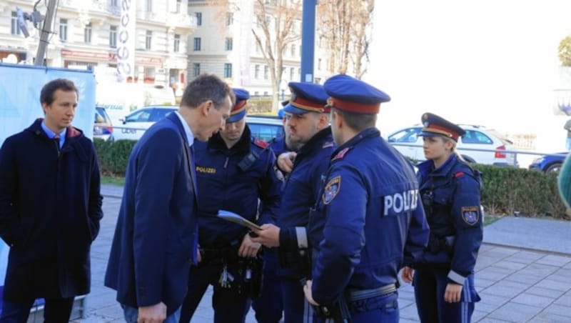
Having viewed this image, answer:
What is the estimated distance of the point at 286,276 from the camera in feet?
14.3

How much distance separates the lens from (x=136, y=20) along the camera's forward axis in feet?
209

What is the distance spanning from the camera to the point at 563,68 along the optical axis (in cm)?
2297

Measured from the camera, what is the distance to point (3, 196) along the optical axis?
454 cm

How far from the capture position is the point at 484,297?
7789 mm

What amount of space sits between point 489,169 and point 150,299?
36.7ft

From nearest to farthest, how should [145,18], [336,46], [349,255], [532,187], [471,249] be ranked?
[349,255]
[471,249]
[532,187]
[336,46]
[145,18]

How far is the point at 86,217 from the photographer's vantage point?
480 cm

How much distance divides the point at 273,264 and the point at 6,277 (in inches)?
70.1

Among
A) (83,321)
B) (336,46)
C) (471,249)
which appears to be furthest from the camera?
(336,46)

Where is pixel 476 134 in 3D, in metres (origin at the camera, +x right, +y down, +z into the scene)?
(5.24, -0.74, 20.00)

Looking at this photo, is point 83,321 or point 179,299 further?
point 83,321

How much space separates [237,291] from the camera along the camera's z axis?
499 centimetres

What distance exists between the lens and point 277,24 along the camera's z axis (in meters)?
51.4

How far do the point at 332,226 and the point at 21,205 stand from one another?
2.29 metres

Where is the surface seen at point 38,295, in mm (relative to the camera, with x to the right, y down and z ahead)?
(-1576, 853, 4641)

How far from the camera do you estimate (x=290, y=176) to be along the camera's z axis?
172 inches

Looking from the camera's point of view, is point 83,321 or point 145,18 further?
point 145,18

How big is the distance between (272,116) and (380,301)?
14.0 meters

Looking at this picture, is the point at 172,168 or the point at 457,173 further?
the point at 457,173

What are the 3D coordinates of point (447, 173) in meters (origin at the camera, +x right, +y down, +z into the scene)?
(1.09, 0.08, 4.91)

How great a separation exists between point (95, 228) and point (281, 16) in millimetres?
49646

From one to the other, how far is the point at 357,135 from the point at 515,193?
10.7 meters
